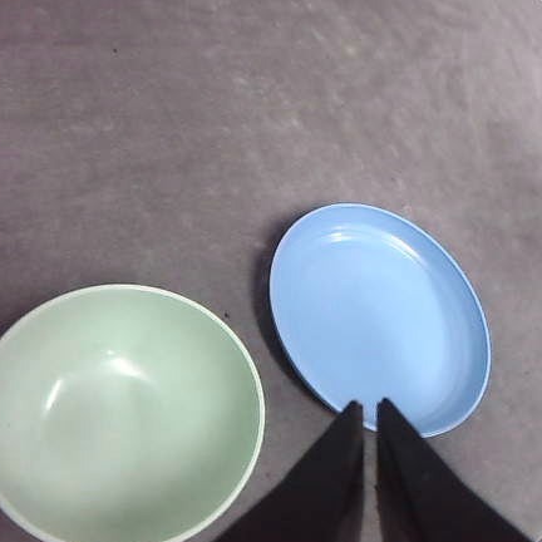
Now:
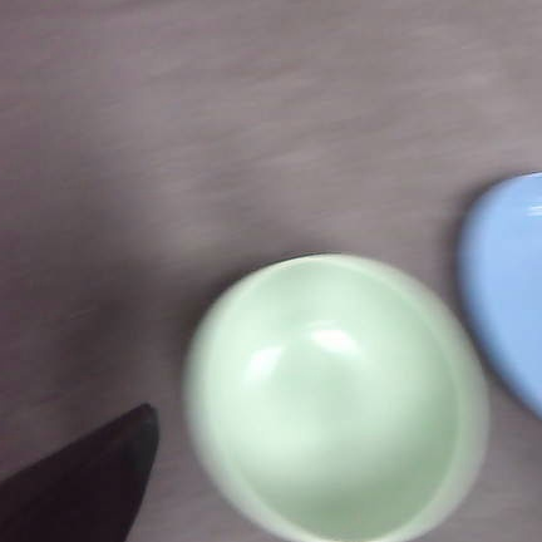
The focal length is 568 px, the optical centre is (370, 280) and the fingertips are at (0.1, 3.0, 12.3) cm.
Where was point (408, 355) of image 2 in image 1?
[205, 375]
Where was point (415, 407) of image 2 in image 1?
[214, 423]
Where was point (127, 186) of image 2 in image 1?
out of view
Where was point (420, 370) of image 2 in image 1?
[218, 388]
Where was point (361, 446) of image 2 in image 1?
[157, 465]
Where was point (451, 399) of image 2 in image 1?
[248, 410]
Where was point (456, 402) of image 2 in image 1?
[253, 411]
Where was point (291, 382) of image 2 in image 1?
[80, 411]
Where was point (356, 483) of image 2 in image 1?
[152, 499]
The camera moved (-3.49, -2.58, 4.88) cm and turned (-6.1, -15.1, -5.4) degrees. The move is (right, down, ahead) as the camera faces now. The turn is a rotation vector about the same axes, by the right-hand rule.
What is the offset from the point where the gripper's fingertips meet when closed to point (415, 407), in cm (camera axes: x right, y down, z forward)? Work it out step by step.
Match in image 1: (214, 423)
Lens distortion: small
With the camera's turn undone = (214, 423) rotated by (6.1, 15.1, 5.4) degrees = (360, 348)
Parallax in y = 348 - 407 = -59 px
Pixels from centre = 348 - 280 = 68 px
Depth = (focal length * move down - pixels from centre * move ahead) / parallax = (568 * (-2.58) - 68 * 4.88) / (-59) = (-1465.44 - 331.84) / (-59) = -1797.28 / (-59) = 30.5 cm
Right of the camera = (x - centre x) * depth / focal length = (415 - 370) * 30.5 / 568 = 2.4 cm
Down from the camera = (y - centre y) * depth / focal length = (407 - 280) * 30.5 / 568 = 6.8 cm
From the fingertips = (right, down, depth) - fingertips = (2.4, 6.8, 30.5) - (0.1, 3.0, 12.3) = (2.3, 3.8, 18.2) cm
Between the fingers? no
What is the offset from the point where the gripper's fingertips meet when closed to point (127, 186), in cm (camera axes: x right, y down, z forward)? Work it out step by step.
Match in image 1: out of view, so can't triangulate
Depth by eye ~ 32.2 cm
Right of the camera = (x - centre x) * depth / focal length = (127 - 370) * 32.2 / 568 = -13.8 cm
Down from the camera = (y - centre y) * depth / focal length = (186 - 280) * 32.2 / 568 = -5.3 cm
From the fingertips = (right, down, depth) - fingertips = (-13.8, -5.3, 32.2) - (0.1, 3.0, 12.3) = (-13.9, -8.3, 19.9) cm
Between the fingers? no
